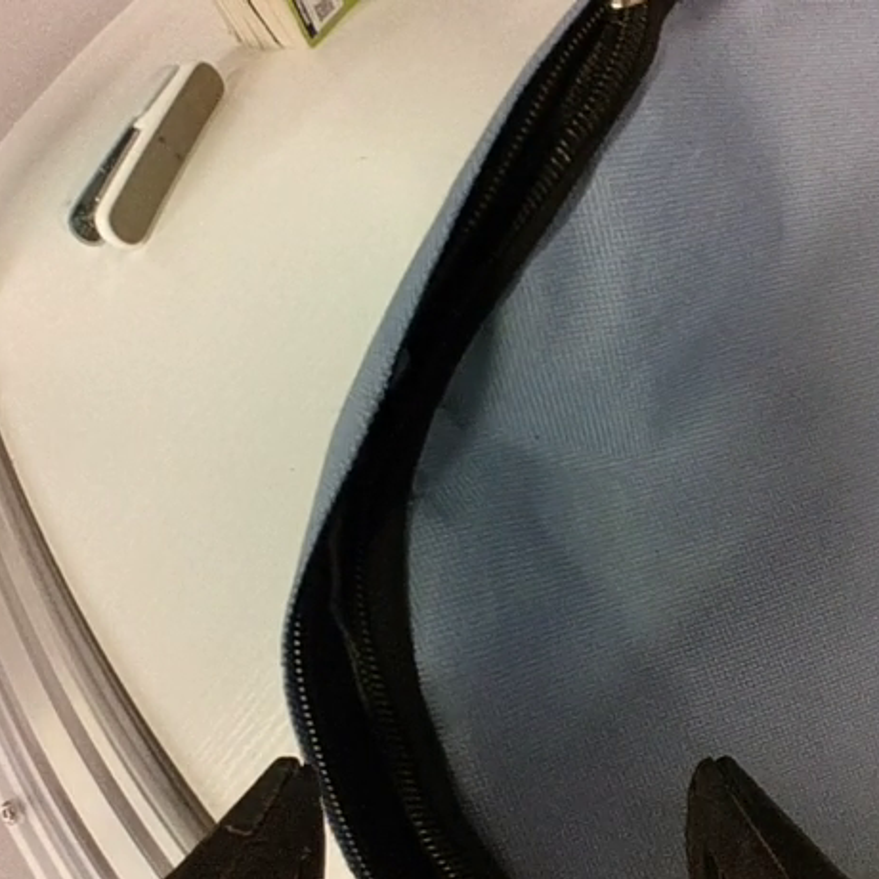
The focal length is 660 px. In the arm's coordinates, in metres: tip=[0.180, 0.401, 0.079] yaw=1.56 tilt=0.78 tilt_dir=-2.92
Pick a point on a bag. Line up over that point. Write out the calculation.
Bag: pixel (730, 486)
Where the gripper would land: (583, 740)
Error right in the image ≈ 0.039 m
Error up in the image ≈ 0.061 m
Image right, in the arm's axes = (cos(yaw), sin(yaw)) = (cos(1.56), sin(1.56)) = (0.011, 1.000)
Image up, in the arm's axes = (-sin(yaw), cos(yaw)) = (-1.000, 0.011)
Move = error right * image right + error up * image up = 0.039 * (0.011, 1.000) + 0.061 * (-1.000, 0.011) = (-0.061, 0.040) m
Goal = tip + move = (0.180, 0.401) + (-0.061, 0.040) = (0.119, 0.441) m
Length of the move = sqrt((-0.061)^2 + 0.040^2) = 0.073 m
Lined up already (within 0.02 m)? 0.073 >= 0.02, so no
